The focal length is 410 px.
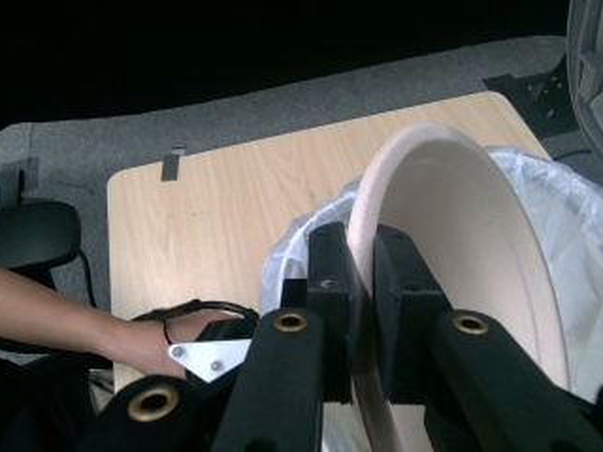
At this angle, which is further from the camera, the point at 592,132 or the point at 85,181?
the point at 85,181

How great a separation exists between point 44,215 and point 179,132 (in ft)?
3.307

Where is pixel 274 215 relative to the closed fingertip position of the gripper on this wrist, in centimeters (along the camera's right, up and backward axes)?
(-4.6, 2.0, -40.9)

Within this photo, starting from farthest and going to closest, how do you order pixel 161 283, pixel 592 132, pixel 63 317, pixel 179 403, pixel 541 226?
pixel 161 283 > pixel 63 317 > pixel 541 226 > pixel 592 132 > pixel 179 403

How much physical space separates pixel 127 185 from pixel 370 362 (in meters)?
0.535

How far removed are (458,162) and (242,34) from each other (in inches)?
45.98

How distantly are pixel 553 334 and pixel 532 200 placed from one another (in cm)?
11.2

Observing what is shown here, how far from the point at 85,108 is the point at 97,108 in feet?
0.102

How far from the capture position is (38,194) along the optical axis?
53.84 inches

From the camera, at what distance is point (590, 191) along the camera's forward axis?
23.7cm

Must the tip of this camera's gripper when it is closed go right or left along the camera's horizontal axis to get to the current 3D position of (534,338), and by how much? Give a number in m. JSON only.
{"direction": "right", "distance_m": 0.089}

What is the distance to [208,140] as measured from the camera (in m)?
1.409

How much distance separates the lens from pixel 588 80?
202 millimetres

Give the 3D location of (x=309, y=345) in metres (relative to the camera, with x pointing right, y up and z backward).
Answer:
(0.001, -0.019, -0.064)

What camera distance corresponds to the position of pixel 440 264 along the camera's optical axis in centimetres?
18.7

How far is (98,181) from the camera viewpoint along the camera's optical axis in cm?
137.4

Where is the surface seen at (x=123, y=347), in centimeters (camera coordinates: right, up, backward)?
(-15.6, -10.7, -36.3)

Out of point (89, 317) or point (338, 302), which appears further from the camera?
point (89, 317)

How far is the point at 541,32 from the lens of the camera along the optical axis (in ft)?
5.226

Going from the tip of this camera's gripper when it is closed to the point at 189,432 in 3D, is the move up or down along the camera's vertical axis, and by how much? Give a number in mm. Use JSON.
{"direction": "down", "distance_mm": 20}

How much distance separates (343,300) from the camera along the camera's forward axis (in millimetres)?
76

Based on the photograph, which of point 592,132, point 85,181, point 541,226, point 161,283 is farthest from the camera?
point 85,181

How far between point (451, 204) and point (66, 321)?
347 mm

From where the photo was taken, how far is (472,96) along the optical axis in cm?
61.7

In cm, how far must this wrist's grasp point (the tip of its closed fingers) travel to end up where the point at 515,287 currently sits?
11.0

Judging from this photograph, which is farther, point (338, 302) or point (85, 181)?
point (85, 181)

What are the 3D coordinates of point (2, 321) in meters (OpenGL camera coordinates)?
(-0.265, -0.085, -0.369)
